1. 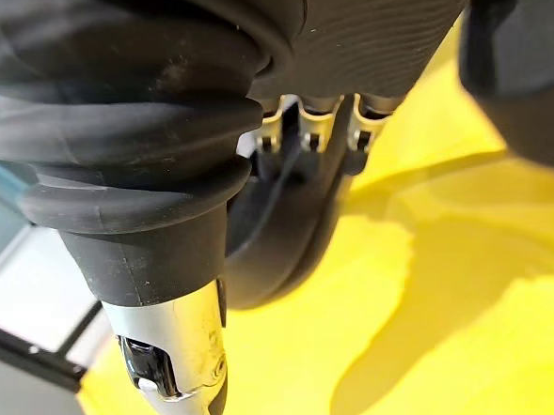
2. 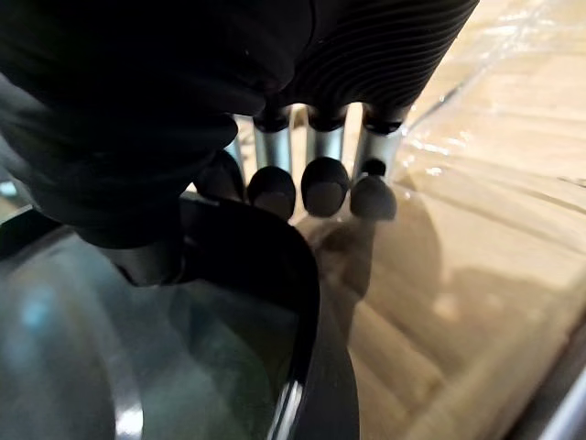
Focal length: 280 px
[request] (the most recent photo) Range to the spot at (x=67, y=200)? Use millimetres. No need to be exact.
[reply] 60
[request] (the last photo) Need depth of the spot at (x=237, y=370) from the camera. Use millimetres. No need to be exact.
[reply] 111
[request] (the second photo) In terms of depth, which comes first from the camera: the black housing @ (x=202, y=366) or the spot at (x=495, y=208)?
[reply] black housing @ (x=202, y=366)
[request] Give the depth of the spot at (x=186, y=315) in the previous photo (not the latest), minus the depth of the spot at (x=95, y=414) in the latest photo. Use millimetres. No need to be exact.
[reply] -42
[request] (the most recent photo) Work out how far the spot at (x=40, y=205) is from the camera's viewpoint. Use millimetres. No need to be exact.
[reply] 65
